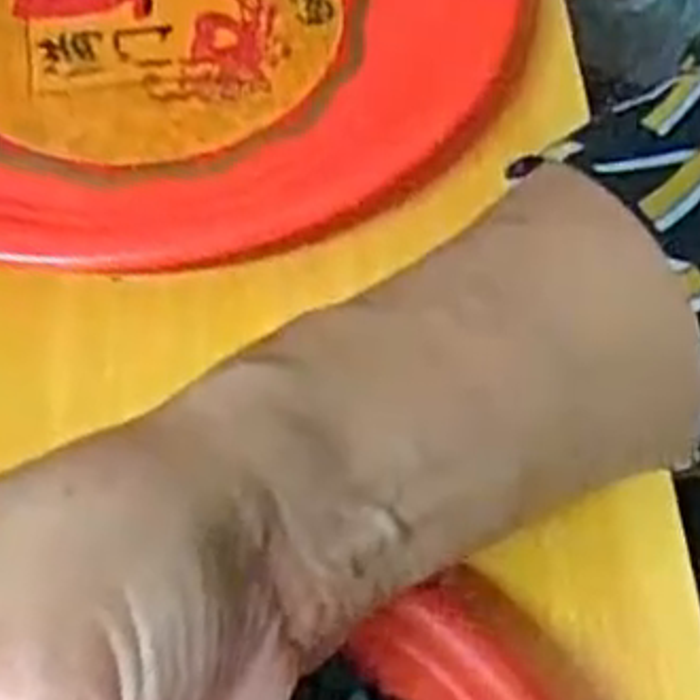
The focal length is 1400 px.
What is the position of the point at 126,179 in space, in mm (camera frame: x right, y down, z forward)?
(-61, -47, 391)

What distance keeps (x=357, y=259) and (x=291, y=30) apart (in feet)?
0.275

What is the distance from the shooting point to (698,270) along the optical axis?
296mm

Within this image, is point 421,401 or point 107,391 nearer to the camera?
point 421,401

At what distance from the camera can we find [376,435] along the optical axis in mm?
250

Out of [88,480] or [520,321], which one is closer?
[88,480]

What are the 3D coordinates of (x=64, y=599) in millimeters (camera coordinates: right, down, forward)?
(-38, 34, 195)

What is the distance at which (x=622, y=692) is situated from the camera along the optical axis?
30.9 centimetres

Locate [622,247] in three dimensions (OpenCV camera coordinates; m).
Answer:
(0.058, -0.022, 0.291)

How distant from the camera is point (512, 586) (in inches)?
12.75

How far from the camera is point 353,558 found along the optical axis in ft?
0.804

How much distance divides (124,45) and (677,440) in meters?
0.209

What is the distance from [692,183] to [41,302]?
173 millimetres

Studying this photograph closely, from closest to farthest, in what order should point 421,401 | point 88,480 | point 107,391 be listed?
point 88,480 < point 421,401 < point 107,391

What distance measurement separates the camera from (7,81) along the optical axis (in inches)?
16.23

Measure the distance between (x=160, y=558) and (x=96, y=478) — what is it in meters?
0.016

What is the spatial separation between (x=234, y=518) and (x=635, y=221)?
123 mm

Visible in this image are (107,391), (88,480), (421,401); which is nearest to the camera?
(88,480)

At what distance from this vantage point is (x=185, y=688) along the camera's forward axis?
0.201 meters

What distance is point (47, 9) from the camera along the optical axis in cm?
43.0

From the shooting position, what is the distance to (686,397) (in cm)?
30.7

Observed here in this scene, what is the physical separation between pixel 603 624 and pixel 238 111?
0.600ft
